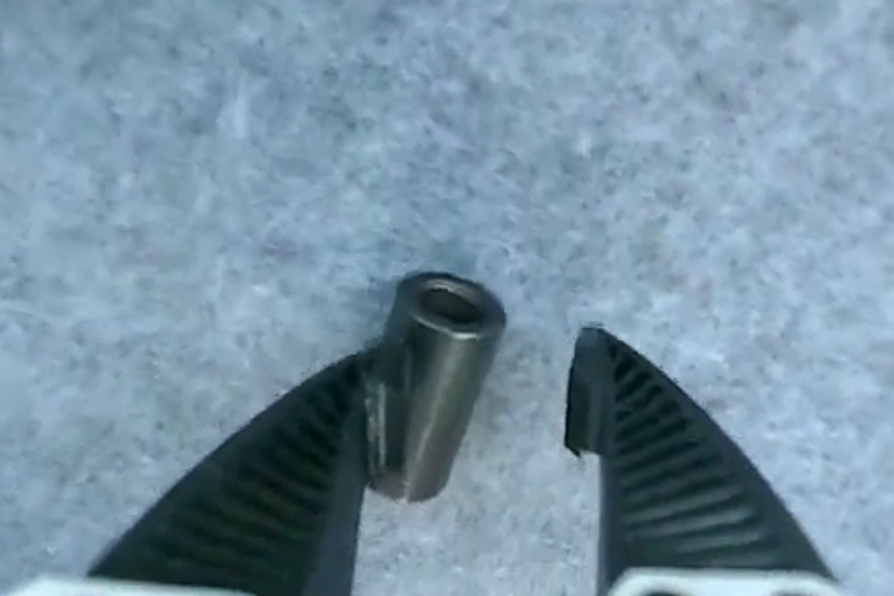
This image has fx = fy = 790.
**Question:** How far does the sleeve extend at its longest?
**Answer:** 3.4 cm

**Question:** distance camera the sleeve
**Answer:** 11.5 cm

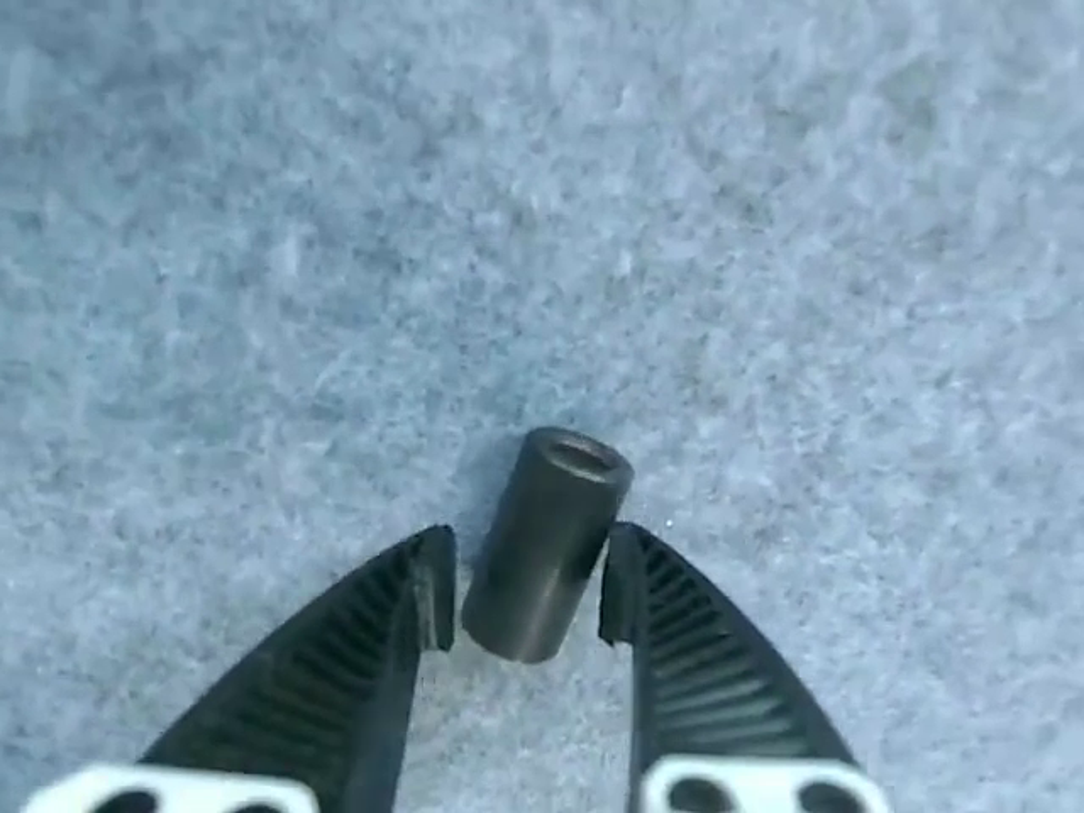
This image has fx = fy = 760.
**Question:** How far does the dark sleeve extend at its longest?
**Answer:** 3.6 cm

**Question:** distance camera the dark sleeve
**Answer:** 11.4 cm

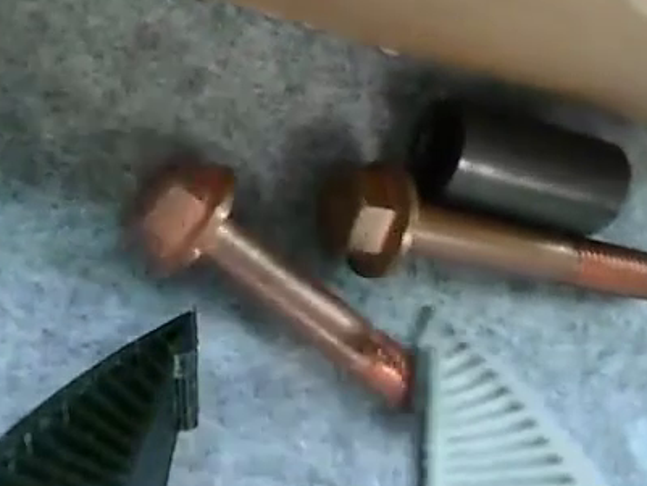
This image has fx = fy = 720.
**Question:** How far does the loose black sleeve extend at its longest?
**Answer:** 3.6 cm

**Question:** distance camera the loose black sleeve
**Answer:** 11.8 cm

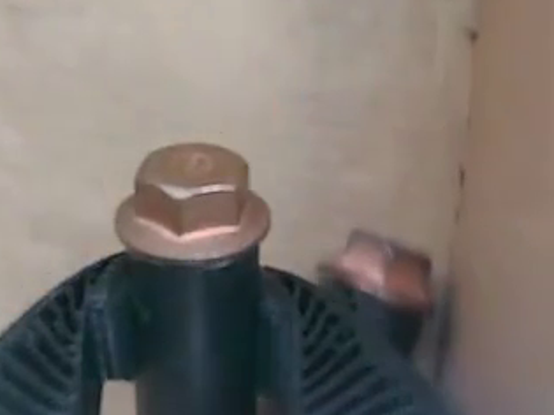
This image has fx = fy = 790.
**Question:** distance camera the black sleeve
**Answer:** 11.3 cm

